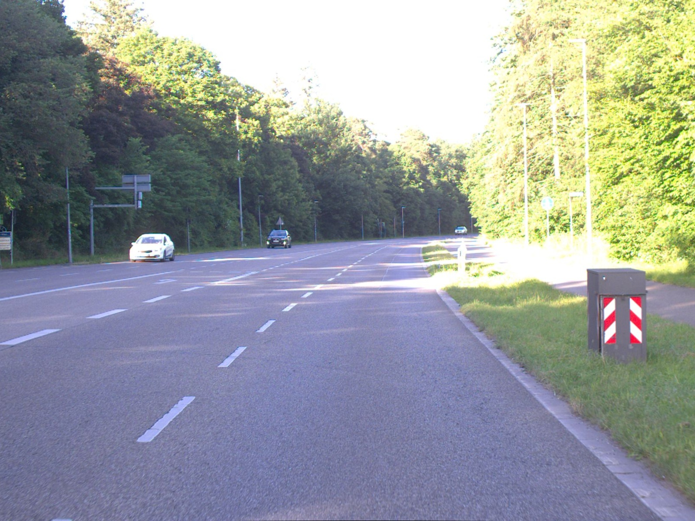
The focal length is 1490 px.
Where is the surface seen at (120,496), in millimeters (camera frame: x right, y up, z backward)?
(-1325, -1370, -8719)

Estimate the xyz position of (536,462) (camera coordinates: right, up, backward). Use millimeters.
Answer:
(1283, -1363, -10121)

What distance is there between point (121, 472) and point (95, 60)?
69004 millimetres

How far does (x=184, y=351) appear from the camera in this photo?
19.1m

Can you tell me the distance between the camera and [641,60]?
181 ft

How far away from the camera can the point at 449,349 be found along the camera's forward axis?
65.3 feet

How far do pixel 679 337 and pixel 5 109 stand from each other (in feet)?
183

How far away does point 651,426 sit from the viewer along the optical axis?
36.4 ft

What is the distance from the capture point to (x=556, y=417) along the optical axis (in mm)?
12620

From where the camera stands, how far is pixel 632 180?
5234 cm

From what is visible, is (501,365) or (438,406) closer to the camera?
(438,406)

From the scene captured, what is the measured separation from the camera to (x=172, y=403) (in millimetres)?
13403

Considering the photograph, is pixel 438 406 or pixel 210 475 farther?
pixel 438 406

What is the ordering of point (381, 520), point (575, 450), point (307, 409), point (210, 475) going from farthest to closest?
point (307, 409) → point (575, 450) → point (210, 475) → point (381, 520)

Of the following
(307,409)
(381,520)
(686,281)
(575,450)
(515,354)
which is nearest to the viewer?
(381,520)

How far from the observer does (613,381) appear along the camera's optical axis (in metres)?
14.3

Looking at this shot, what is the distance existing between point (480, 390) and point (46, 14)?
206 feet

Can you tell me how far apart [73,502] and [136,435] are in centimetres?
288

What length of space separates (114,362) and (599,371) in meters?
5.80

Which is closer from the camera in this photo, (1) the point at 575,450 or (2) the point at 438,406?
(1) the point at 575,450

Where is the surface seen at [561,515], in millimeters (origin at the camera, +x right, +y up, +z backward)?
(1175, -1392, -8182)

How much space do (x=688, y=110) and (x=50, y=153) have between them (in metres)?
39.6

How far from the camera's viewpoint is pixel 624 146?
166 feet
